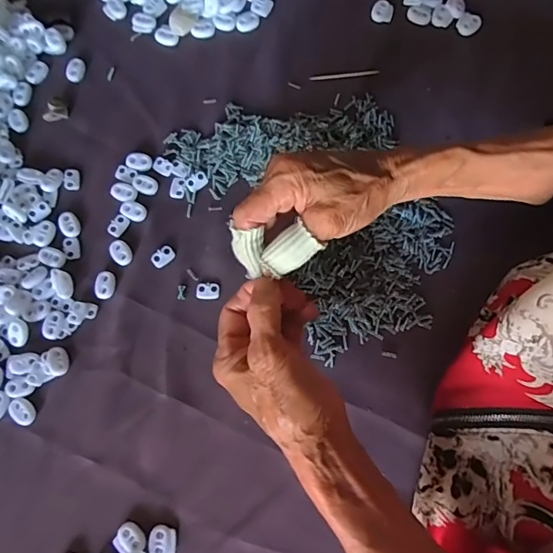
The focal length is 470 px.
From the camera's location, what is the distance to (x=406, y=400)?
14.25 inches

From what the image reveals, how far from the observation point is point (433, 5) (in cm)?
44.5

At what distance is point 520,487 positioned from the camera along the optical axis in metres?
0.291

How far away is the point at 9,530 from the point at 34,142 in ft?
1.030

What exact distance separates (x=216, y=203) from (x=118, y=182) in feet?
0.286

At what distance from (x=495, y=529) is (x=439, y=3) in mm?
445

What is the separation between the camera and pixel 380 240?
38.9cm

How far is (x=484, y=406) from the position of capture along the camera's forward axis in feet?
1.027

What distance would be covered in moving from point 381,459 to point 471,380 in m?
0.090

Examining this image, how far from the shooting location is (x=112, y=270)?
1.265ft

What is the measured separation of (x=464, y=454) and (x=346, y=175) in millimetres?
202

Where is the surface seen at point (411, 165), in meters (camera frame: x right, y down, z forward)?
(0.086, -0.071, 0.298)

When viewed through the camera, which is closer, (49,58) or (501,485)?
(501,485)

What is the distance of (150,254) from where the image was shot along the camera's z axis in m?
0.391

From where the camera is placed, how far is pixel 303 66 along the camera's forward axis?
43.5 centimetres

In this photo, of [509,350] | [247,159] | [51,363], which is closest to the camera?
[509,350]

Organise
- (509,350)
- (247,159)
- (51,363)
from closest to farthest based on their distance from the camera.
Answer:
(509,350) < (51,363) < (247,159)

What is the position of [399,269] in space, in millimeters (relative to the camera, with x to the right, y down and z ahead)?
(101, -6, 383)

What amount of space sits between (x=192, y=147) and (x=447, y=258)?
0.783ft

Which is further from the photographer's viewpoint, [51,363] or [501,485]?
[51,363]

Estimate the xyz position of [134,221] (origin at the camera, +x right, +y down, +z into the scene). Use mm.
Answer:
(-120, -47, 396)

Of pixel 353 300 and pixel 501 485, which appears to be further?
pixel 353 300

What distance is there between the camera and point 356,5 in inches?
18.04
